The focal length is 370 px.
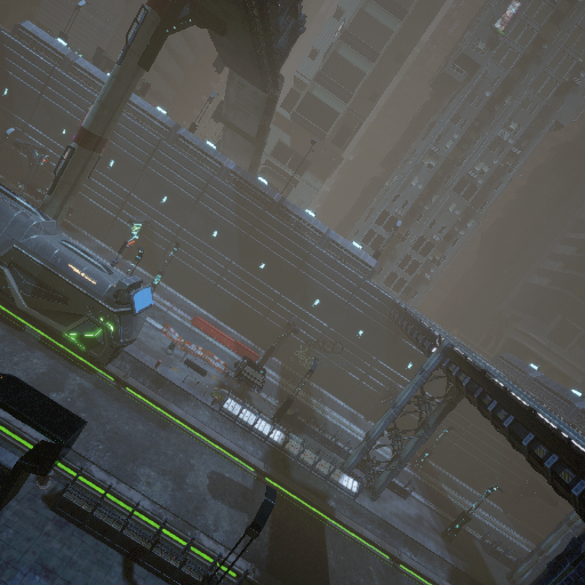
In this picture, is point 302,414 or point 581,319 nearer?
point 302,414

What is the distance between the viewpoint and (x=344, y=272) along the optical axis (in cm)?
3650

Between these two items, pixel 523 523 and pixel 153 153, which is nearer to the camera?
pixel 153 153

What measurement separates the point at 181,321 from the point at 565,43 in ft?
182

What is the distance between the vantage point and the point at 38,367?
1882cm

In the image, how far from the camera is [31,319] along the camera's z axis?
20.1 meters

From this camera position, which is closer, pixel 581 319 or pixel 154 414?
pixel 154 414

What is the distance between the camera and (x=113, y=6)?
41791 millimetres

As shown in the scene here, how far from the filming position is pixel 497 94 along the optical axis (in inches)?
1880

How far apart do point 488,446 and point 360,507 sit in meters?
22.1

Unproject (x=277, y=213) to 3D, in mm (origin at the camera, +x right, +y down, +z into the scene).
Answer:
(-1622, -7926, 35962)

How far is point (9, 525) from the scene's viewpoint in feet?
37.1

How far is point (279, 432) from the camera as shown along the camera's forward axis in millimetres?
24741

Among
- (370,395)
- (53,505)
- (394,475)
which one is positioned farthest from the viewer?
(370,395)

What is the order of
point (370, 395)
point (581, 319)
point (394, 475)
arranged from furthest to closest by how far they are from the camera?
point (581, 319) → point (370, 395) → point (394, 475)

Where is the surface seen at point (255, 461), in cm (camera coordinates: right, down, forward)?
(-231, 1015, 2234)

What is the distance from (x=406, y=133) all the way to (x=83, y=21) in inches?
1943

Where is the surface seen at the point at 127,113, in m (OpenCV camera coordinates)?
(-16.41, -17.74, 34.90)

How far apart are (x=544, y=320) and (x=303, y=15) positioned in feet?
164

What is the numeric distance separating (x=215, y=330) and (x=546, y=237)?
55.5m

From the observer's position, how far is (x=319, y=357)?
125 ft

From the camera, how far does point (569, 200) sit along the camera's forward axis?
2305 inches

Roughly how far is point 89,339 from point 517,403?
70.7 ft
